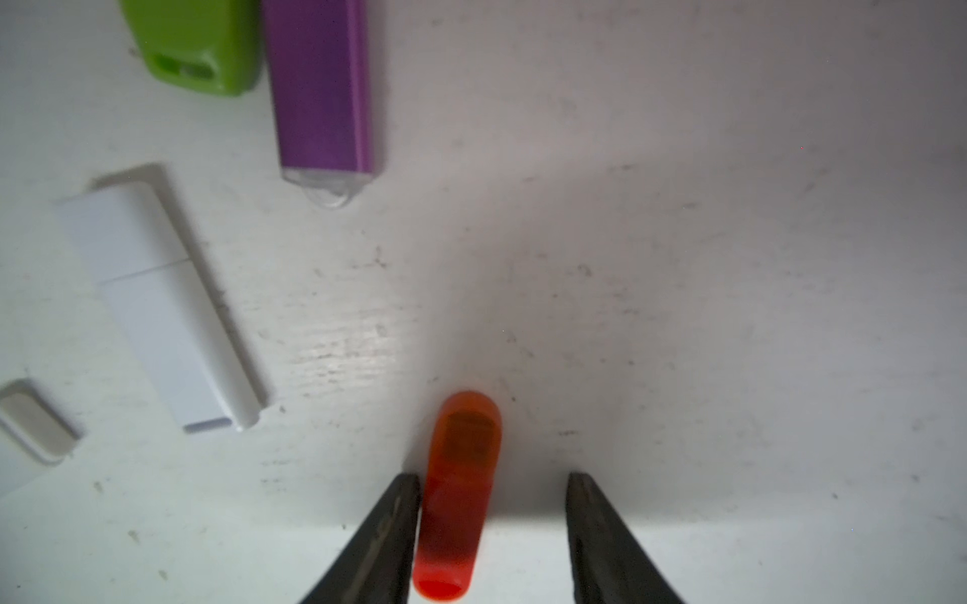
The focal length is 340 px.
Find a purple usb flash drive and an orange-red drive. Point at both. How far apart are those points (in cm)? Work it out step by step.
Purple usb flash drive: pixel (314, 30), depth ≈ 5.7 cm
Orange-red drive: pixel (465, 445), depth ≈ 8.1 cm
Offset in the image plane ≈ 7.9 cm
Depth offset = 8.1 - 5.7 = 2.4 cm
Straight-line distance = sqrt(offset in the image plane^2 + depth offset^2) = sqrt(7.9^2 + 2.4^2) = 8.3 cm
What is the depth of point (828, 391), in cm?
8.5
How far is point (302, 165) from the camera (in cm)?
6.3
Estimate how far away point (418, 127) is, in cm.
6.8
